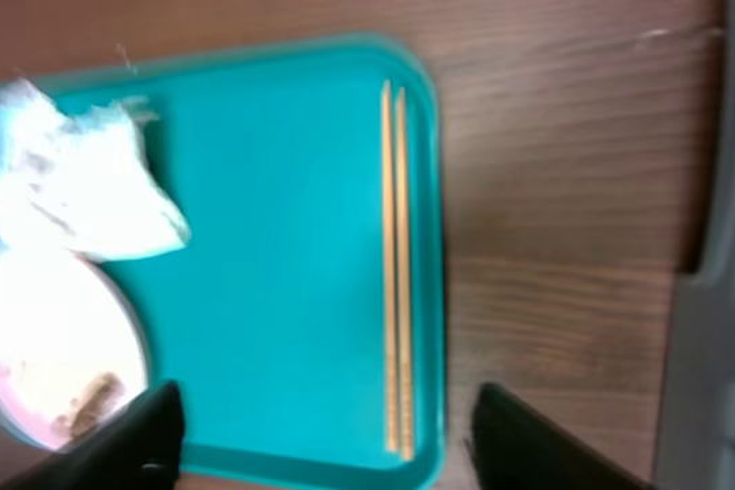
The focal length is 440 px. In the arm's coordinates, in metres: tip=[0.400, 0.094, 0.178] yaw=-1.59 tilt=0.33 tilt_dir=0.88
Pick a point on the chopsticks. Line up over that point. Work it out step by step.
Chopsticks: pixel (398, 259)
Spot straight below the gripper: (407, 234)
Gap right in the image ≈ -0.005 m
Gap up in the image ≈ -0.016 m
Image right, in the arm's axes = (cos(yaw), sin(yaw)) = (cos(-1.59), sin(-1.59)) = (-0.019, -1.000)
Image up, in the arm's axes = (-sin(yaw), cos(yaw)) = (1.000, -0.019)
Move = gap right · image right + gap up · image up = -0.005 · (-0.019, -1.000) + (-0.016) · (1.000, -0.019) = (-0.016, 0.005) m
New position = tip + move = (0.400, 0.094) + (-0.016, 0.005) = (0.384, 0.099) m
Distance to move = √((-0.016)² + 0.005²) = 0.017 m
Lined up already (within 0.02 m)? 0.017 < 0.02, so yes
